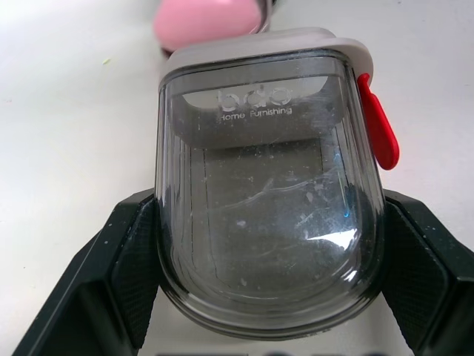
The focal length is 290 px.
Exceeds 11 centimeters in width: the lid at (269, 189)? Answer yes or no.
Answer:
No.
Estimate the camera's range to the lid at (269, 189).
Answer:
8.3 centimeters or so.
